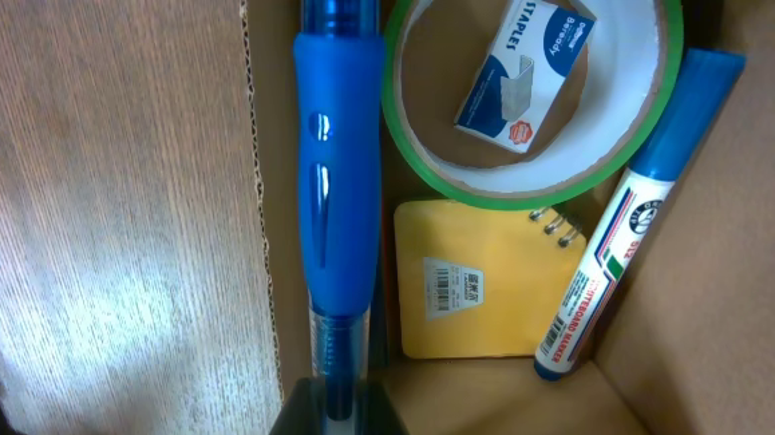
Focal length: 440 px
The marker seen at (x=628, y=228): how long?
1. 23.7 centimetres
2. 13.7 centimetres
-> 2.
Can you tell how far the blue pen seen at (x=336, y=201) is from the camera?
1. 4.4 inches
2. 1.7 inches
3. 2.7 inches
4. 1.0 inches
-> 3.
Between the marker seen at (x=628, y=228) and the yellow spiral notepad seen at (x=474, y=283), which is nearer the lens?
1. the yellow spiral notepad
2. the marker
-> 2.
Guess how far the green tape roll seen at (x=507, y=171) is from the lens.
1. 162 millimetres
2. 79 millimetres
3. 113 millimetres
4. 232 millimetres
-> 1.
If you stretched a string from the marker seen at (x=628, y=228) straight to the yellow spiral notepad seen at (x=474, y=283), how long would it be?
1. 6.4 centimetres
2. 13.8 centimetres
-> 1.
